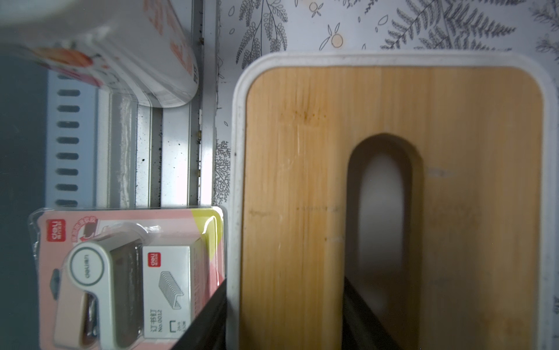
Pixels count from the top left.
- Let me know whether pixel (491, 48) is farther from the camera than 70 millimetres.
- Yes
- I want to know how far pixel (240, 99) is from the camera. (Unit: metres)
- I'd estimate 0.078 metres.
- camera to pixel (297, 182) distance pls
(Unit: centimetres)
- Approximately 7.9 centimetres.
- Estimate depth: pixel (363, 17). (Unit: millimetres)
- I'd say 134 millimetres.
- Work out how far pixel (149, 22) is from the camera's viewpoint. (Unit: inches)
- Depth: 2.9 inches.
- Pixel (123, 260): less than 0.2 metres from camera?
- Yes
